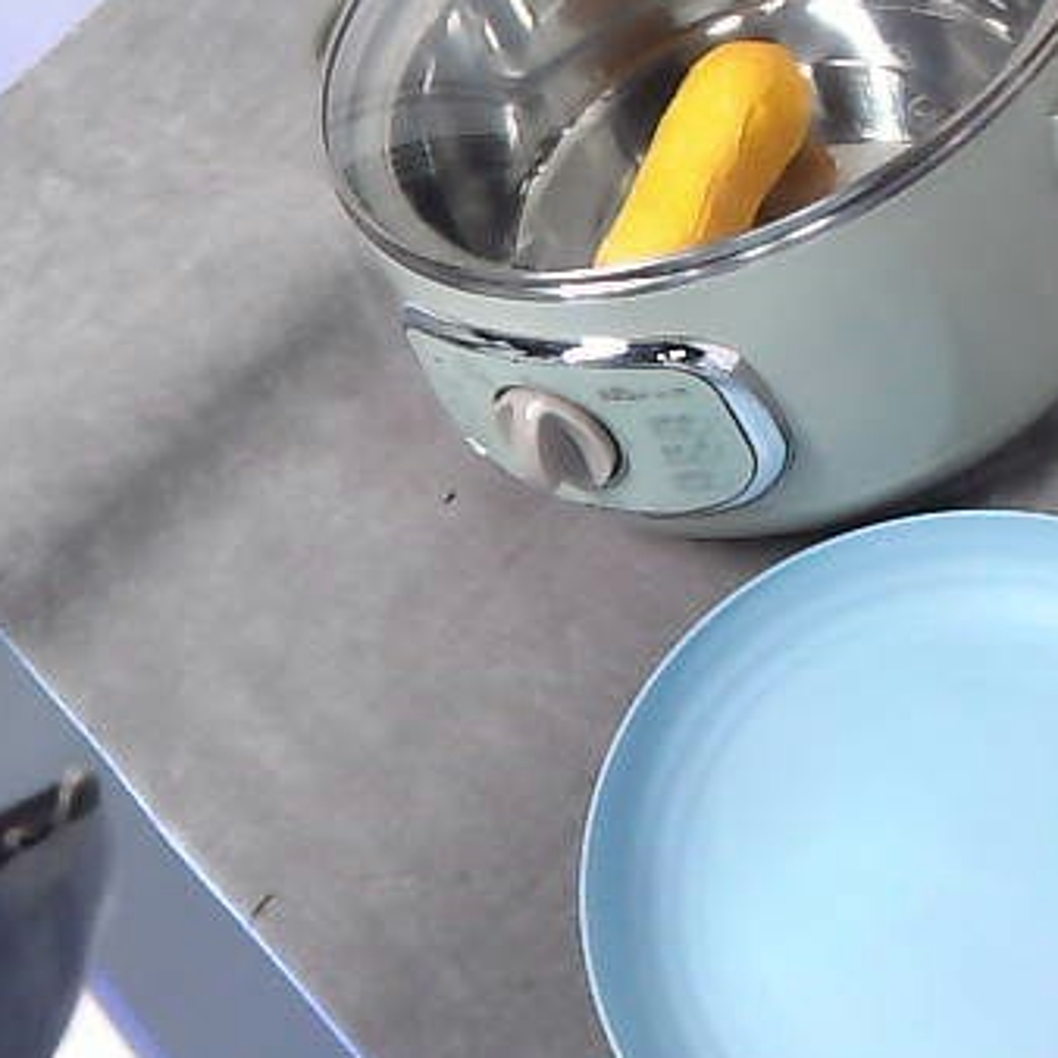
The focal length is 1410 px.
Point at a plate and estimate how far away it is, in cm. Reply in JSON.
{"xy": [852, 968], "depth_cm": 36.9}
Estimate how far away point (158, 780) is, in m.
0.50
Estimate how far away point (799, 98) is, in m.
0.46
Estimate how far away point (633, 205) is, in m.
0.45
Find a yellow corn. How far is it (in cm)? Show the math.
Location: (734, 123)
Opposite edges: (656, 138), (765, 193)
Apparent size = √((765 − 656)² + (193 − 138)²) = 122 px
Real size ≈ 3.9 cm
Depth = focal length × real size / apparent size = 1410 × 3.9 / 122 = 45.1 cm
